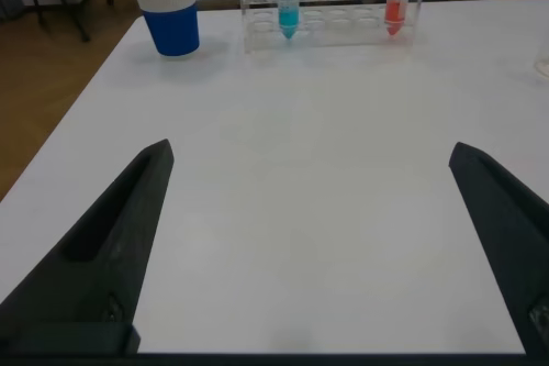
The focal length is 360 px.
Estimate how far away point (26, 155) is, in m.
1.468
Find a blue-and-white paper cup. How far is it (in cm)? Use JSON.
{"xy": [174, 7], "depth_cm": 43.3}
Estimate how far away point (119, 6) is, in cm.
273.3
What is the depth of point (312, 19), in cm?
52.3
